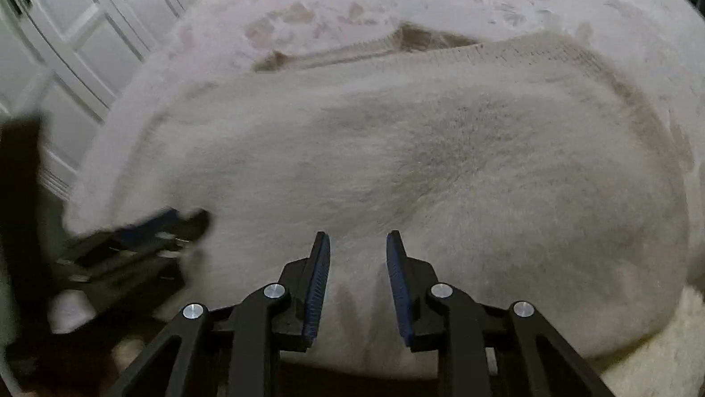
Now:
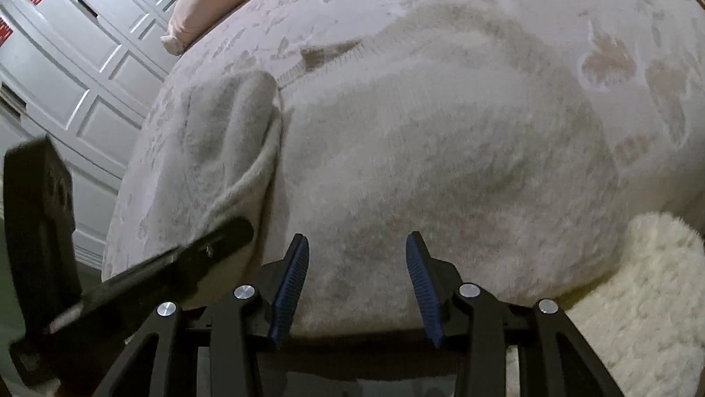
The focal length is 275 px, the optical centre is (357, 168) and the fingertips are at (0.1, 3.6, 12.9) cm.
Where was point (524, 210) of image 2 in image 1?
[635, 269]
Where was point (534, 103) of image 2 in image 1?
[653, 178]
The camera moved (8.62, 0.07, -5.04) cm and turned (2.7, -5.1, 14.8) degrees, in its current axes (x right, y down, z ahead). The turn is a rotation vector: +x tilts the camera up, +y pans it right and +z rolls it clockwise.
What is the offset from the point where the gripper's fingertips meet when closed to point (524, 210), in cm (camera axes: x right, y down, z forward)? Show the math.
Same point in image 1: (635, 269)
Lens distortion: too large to triangulate
Depth ≈ 11.9 cm
Right of the camera ≈ 8.4 cm
Down from the camera ≈ 2.1 cm
From the fingertips = (right, down, depth) - fingertips = (8.4, 2.1, 11.9) - (0.1, 3.6, 12.9) = (8.3, -1.5, -1.0) cm
Between the fingers? no
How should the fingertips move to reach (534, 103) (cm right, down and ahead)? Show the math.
Same point in image 1: (653, 178)
Lens distortion: too large to triangulate
Depth ≈ 13.8 cm
Right of the camera ≈ 10.8 cm
Down from the camera ≈ -4.0 cm
From the fingertips = (right, down, depth) - fingertips = (10.8, -4.0, 13.8) - (0.1, 3.6, 12.9) = (10.7, -7.6, 0.9) cm
Between the fingers? no
